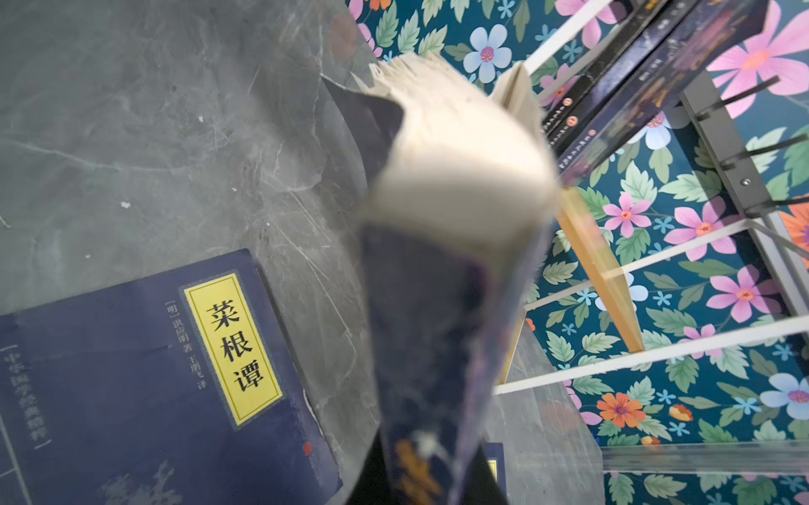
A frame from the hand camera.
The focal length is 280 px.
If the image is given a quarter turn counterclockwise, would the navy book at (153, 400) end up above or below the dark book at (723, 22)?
below
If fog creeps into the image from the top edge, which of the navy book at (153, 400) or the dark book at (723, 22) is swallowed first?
the dark book
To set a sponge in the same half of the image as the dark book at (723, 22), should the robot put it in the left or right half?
right
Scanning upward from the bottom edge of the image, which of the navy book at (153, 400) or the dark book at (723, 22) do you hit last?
the dark book
